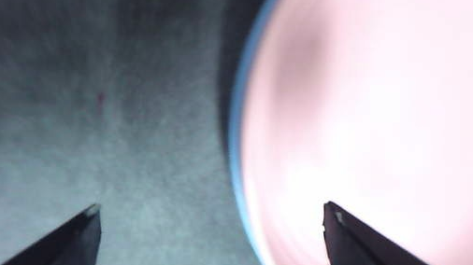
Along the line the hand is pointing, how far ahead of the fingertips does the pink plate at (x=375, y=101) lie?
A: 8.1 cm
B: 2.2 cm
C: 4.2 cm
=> A
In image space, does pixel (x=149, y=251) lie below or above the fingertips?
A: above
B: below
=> B
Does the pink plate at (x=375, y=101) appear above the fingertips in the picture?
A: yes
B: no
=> A
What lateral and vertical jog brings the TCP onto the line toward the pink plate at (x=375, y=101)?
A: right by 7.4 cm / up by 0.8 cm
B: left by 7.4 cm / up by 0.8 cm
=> A
